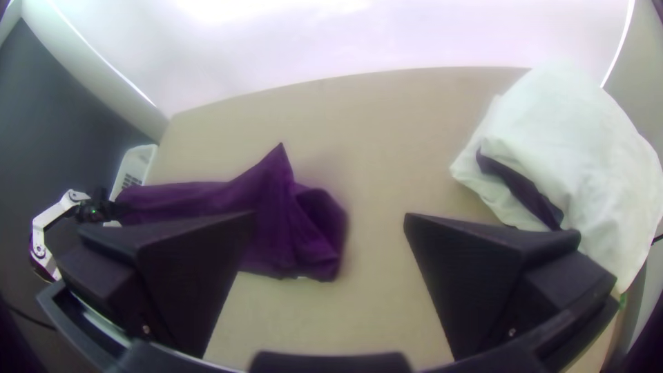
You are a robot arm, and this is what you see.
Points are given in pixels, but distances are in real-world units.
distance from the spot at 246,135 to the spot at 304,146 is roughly 0.164 meters
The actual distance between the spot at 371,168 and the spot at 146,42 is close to 0.843 meters.
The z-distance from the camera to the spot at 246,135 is 0.511 meters.
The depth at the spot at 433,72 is 0.411 meters.
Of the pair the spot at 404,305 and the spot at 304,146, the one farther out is the spot at 304,146.
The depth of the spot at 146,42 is 0.560 meters.
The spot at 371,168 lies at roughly 0.370 meters from the camera.
